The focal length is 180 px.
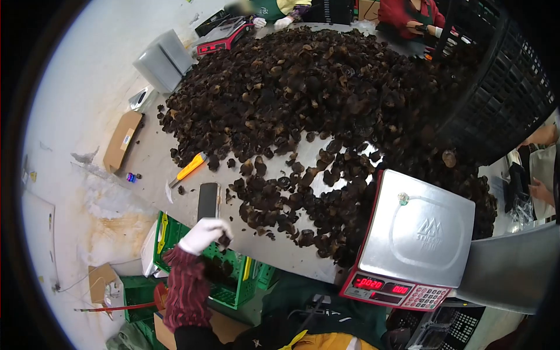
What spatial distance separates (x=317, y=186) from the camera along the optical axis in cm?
48.2

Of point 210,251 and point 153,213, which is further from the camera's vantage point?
point 153,213

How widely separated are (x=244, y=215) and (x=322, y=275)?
0.267 metres

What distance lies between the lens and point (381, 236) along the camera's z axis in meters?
0.318

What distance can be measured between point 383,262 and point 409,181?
18.3 cm

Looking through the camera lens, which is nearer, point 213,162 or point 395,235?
point 395,235

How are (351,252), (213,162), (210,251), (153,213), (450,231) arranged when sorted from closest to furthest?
(450,231)
(351,252)
(213,162)
(210,251)
(153,213)

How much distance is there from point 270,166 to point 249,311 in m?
0.848

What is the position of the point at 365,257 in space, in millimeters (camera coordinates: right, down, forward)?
(137, 144, 310)

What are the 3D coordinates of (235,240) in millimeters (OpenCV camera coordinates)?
(-172, 161, 475)

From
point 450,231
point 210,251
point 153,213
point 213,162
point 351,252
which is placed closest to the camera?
point 450,231

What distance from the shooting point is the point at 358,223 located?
43.6 centimetres

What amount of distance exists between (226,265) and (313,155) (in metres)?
0.760

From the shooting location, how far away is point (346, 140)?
0.495 m

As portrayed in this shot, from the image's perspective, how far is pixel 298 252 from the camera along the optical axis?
437mm

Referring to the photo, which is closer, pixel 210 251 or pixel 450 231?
pixel 450 231

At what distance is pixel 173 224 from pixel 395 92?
1.257 meters

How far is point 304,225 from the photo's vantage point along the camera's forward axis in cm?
46.0

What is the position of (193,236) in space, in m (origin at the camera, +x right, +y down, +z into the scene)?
(-0.211, 0.109, 0.315)

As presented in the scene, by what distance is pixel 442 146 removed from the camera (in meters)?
0.381

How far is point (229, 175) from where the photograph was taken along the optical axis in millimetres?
537

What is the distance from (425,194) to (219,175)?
0.581 meters

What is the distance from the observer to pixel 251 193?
491 millimetres
